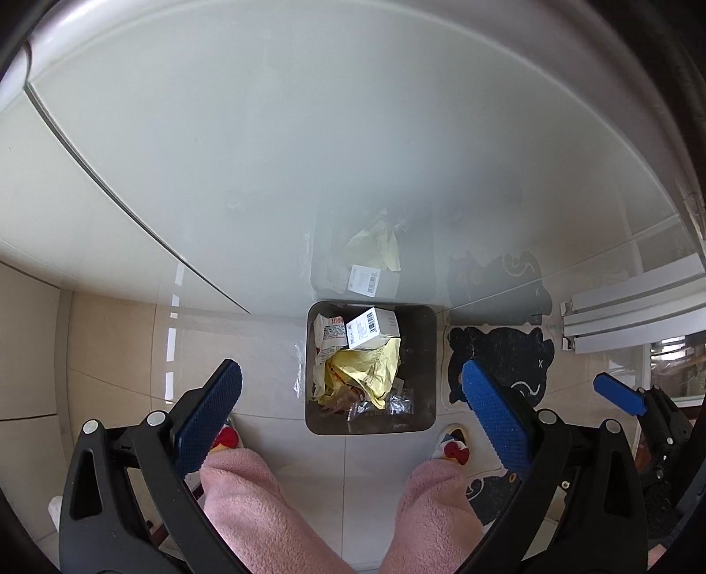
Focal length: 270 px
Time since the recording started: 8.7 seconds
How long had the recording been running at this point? The recording had been running for 8.7 seconds.
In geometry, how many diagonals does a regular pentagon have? Five
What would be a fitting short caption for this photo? Looking down at a bin of discarded packaging
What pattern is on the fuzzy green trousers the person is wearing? They're plain pink, not green
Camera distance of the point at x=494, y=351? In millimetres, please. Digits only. 816
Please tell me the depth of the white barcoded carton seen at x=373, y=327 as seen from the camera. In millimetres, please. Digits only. 398
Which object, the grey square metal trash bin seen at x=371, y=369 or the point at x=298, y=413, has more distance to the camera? point at x=298, y=413
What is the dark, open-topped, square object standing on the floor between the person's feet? A trash bin
